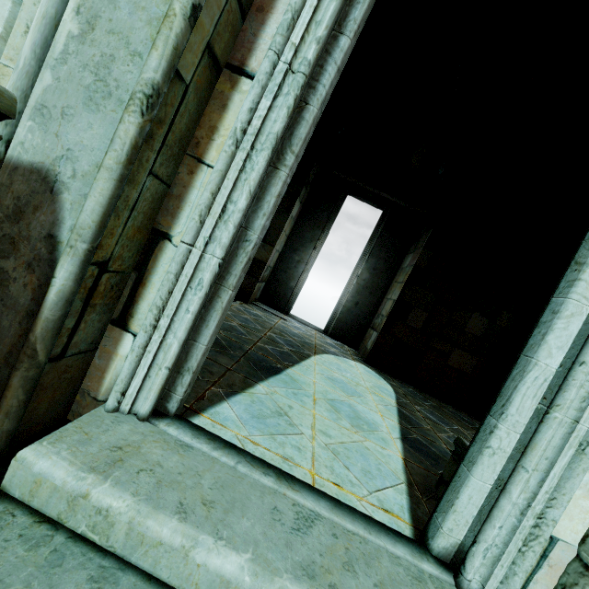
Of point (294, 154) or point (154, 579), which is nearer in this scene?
point (154, 579)

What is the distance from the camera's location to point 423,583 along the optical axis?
138 centimetres

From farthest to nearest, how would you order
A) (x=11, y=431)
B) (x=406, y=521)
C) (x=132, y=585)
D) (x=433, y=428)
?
(x=433, y=428), (x=406, y=521), (x=11, y=431), (x=132, y=585)

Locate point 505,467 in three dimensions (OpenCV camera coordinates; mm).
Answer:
(1086, 887, 1515)

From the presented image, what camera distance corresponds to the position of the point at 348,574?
48.8 inches

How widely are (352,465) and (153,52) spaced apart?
270cm

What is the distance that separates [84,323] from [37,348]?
22 cm

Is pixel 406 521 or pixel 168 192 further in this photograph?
pixel 406 521

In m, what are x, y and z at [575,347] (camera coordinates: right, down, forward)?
(1.39, 0.26, 1.46)

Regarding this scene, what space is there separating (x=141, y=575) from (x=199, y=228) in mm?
1401

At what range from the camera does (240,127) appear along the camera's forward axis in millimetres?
1388

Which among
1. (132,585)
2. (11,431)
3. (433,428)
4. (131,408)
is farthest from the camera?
(433,428)

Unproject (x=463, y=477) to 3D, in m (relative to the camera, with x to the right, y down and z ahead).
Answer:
(0.92, 0.99, 1.60)

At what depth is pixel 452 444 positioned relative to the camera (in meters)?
3.97

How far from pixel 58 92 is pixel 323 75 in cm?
120

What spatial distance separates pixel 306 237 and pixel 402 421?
539 cm

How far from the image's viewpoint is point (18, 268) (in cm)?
120

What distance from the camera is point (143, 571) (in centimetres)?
109

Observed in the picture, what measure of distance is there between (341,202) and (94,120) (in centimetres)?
747

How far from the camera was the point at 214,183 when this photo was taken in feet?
4.61

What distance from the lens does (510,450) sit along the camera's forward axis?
1525 mm

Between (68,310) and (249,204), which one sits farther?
(249,204)

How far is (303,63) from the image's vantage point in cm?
141
